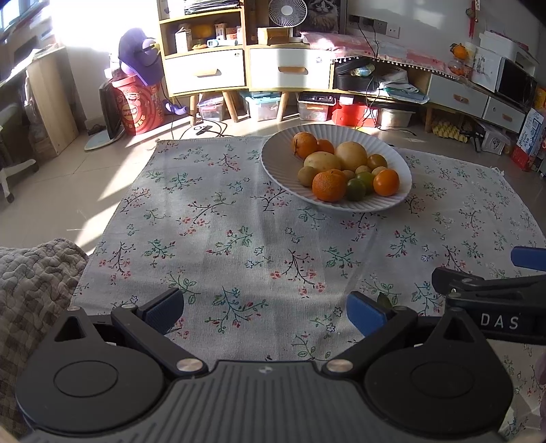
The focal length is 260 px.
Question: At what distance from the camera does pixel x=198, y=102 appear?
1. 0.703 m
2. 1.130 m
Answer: 2. 1.130 m

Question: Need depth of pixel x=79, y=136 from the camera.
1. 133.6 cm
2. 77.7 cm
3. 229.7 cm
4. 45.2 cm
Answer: 1. 133.6 cm

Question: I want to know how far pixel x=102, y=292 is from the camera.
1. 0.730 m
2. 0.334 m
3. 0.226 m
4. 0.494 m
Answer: 3. 0.226 m

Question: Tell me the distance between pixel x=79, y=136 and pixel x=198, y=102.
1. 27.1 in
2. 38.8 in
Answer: 2. 38.8 in

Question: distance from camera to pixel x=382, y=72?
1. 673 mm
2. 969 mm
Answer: 2. 969 mm

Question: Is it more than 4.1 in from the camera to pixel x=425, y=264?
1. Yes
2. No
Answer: 1. Yes

